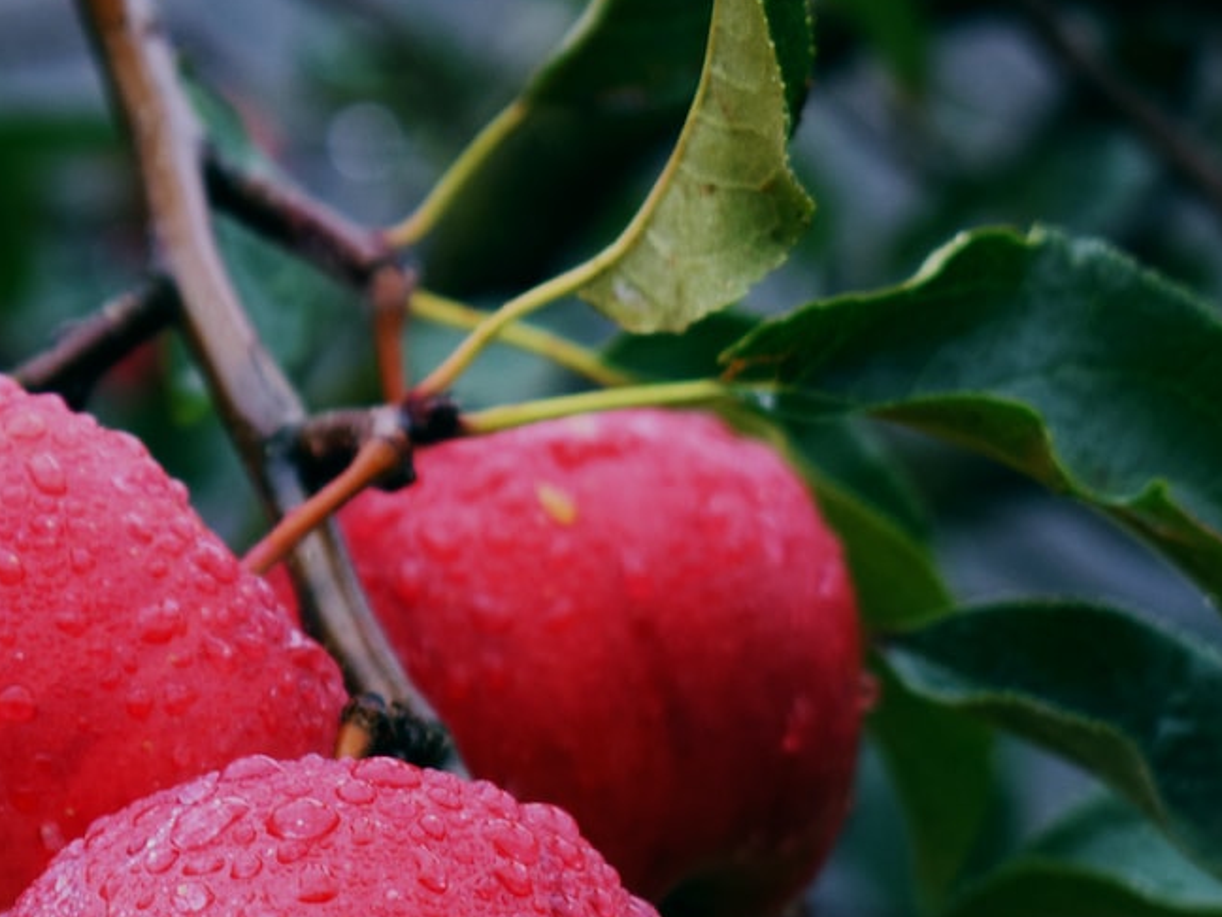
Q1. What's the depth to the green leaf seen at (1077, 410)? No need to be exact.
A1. roughly 358 mm

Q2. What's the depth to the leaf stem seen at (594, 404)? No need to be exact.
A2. roughly 344 mm

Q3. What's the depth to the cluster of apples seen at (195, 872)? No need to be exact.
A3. roughly 288 mm

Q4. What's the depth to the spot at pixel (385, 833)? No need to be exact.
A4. roughly 290 mm

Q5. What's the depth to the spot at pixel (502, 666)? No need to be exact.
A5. roughly 357 mm

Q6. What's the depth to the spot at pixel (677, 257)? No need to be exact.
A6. roughly 338 mm

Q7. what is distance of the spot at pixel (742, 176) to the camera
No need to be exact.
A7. roughly 329 mm

